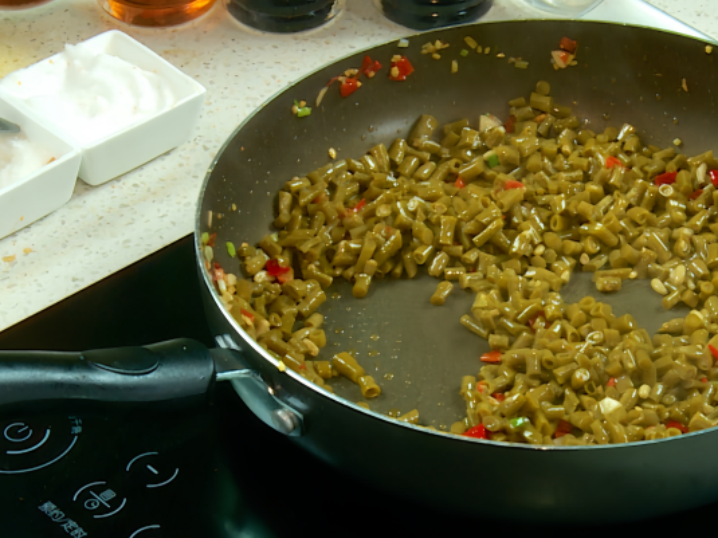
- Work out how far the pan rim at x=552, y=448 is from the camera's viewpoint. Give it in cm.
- About 59.2 cm
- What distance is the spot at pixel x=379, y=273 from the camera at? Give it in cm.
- About 76.7 cm
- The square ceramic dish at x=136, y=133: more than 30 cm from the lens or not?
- Yep
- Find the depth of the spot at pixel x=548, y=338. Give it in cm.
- About 72.4 cm
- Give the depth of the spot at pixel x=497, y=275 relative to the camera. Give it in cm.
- About 76.3 cm
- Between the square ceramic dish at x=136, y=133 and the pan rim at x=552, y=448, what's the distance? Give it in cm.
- About 30.1 cm
